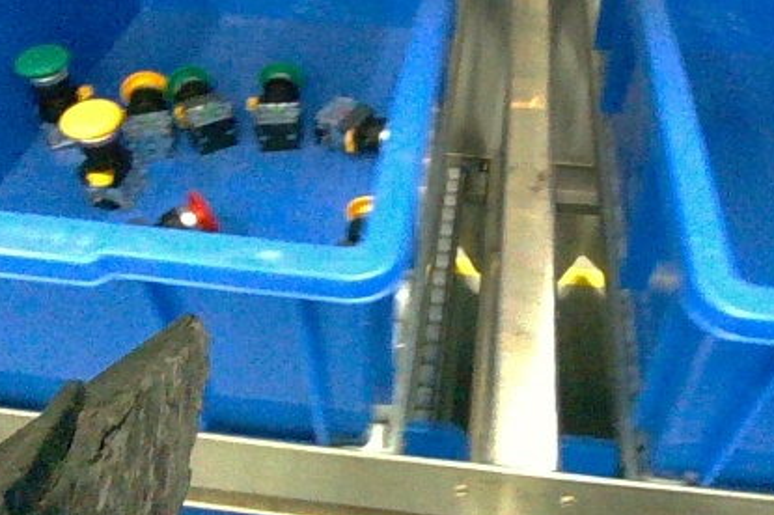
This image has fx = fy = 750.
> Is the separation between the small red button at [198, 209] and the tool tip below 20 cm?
No.
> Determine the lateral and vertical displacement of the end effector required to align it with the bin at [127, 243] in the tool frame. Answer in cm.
13.3 cm left, then 9.9 cm down.
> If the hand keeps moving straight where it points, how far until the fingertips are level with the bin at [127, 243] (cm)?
16.9 cm.
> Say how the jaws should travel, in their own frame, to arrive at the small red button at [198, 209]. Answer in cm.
17.4 cm left, then 20.1 cm down, then 35.8 cm forward.
